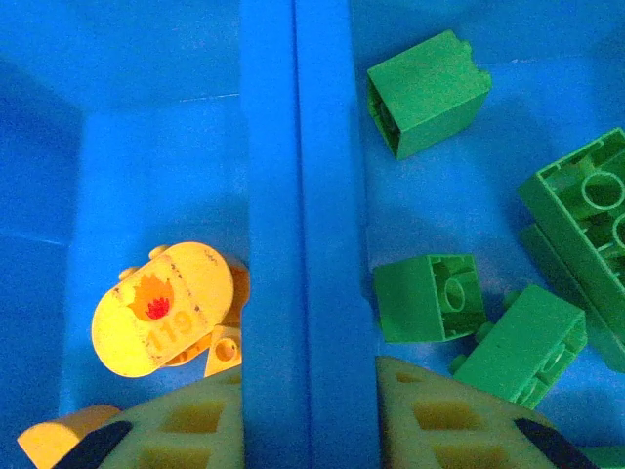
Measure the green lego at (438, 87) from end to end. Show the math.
Real size ≈ 4.4 cm
Edge pixels: (374, 120), (476, 68)
Size in the image = √((476 - 374)² + (120 - 68)²) = 114 px
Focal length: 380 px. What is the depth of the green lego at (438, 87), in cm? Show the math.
Depth = focal length × real size / size in the image = 380 × 4.4 / 114 = 14.7 cm
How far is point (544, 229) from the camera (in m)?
0.134
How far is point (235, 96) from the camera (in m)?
0.196
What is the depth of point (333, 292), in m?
0.064
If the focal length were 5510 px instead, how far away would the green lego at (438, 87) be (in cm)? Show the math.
Depth = focal length × real size / size in the image = 5510 × 4.4 / 114 = 212.7 cm
